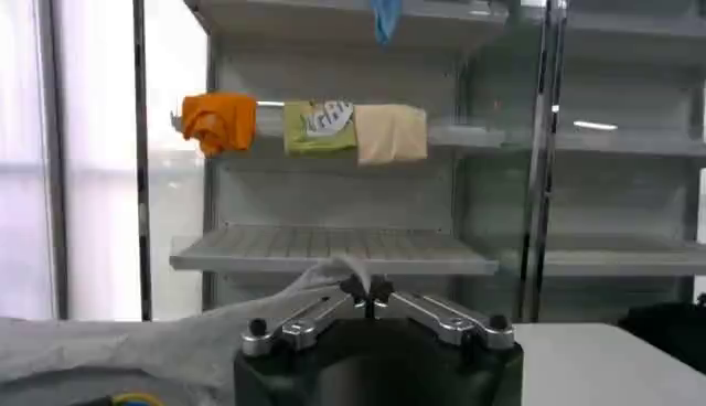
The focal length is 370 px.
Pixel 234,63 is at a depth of 131 cm.
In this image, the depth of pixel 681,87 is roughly 144 cm.
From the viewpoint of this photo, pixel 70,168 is 152 cm away.
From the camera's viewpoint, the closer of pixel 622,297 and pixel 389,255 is pixel 389,255.
